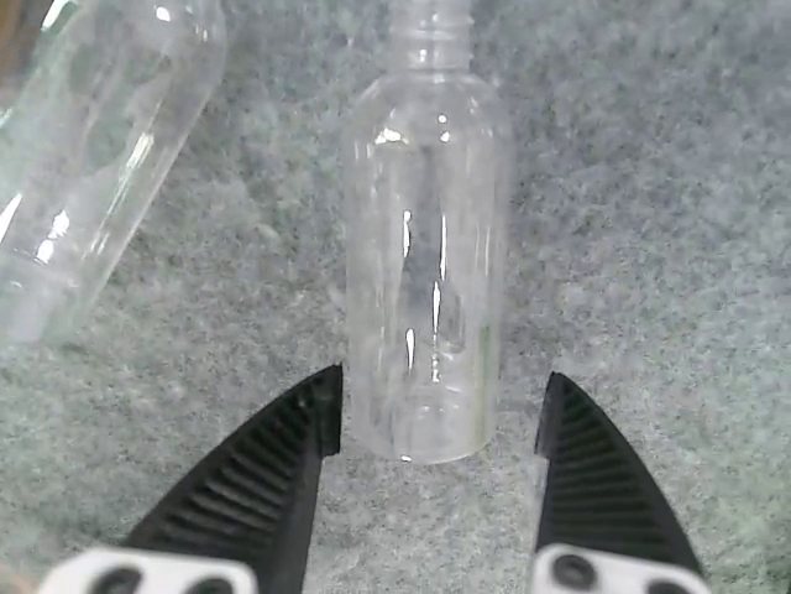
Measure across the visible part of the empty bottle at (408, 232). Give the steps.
Real size ~ 4.8 cm
Edges: (346, 232), (507, 232)
Size in pixels = 507 - 346 = 161 px
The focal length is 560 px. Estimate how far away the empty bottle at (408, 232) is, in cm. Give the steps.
Distance = focal length * real size / size in pixels = 560 * 4.8 / 161 = 16.7 cm
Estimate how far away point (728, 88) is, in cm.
15.5
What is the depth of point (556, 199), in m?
0.165
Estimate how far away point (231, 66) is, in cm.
15.0
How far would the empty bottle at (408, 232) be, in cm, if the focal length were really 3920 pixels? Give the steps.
Distance = focal length * real size / size in pixels = 3920 * 4.8 / 161 = 116.9 cm
